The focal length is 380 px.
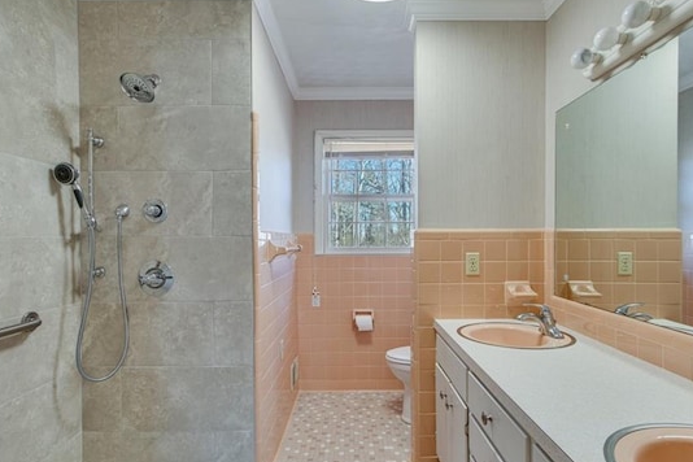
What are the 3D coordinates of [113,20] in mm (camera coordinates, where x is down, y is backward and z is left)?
(-940, -1793, 1039)

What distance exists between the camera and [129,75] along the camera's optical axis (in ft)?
5.20

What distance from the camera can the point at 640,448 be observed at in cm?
71

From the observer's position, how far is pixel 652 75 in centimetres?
124

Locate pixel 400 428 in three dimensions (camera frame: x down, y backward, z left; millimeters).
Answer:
(1285, -2361, -352)

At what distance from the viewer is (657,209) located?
3.92ft

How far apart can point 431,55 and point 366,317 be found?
1.88m

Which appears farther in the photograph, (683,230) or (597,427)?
(683,230)

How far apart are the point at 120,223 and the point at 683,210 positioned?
83.4 inches

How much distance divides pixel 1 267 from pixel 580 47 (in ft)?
8.05

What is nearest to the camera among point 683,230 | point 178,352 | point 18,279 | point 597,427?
point 597,427

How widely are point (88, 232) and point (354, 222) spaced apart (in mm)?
1868

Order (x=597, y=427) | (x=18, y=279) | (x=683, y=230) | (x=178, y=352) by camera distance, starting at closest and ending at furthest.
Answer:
(x=597, y=427)
(x=683, y=230)
(x=18, y=279)
(x=178, y=352)

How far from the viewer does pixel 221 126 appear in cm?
176

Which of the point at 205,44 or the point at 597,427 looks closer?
the point at 597,427

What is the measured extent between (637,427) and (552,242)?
122 cm

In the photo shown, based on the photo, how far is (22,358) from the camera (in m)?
1.46

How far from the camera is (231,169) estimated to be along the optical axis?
176 cm

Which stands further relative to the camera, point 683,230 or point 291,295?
point 291,295

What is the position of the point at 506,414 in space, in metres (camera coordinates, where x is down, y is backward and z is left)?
(0.52, -1.01, -0.45)

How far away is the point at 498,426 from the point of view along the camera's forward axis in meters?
1.06

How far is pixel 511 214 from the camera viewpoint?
6.41 ft

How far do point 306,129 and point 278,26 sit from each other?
100 centimetres
